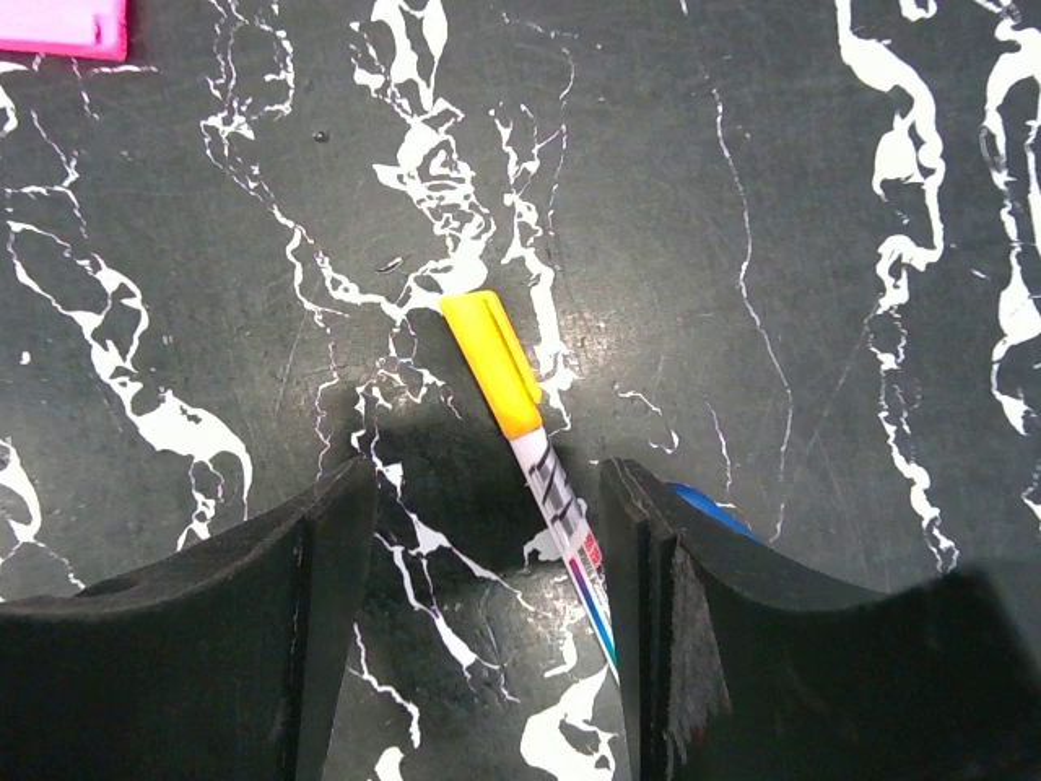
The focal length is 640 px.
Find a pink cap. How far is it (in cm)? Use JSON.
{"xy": [74, 28], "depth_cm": 15.5}
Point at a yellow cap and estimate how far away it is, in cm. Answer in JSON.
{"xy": [475, 316], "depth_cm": 16.8}
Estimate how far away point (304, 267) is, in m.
0.170
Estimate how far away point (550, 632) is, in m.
0.182
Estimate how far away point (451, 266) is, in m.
0.174
